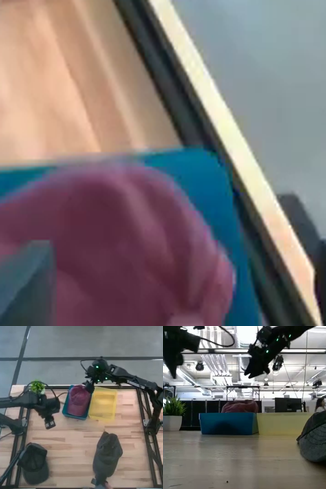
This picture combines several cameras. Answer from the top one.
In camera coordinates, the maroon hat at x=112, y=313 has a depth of 8.8 in.
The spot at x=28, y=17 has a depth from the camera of 17.6 in.
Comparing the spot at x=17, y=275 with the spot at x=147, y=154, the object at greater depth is the spot at x=147, y=154.
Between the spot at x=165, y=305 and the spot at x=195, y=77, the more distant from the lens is the spot at x=195, y=77.
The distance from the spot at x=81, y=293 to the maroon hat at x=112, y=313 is 0.6 in.
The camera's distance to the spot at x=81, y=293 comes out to 9.1 in.
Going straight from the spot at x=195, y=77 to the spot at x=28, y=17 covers 5.4 in.
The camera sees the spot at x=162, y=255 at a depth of 8.9 in.
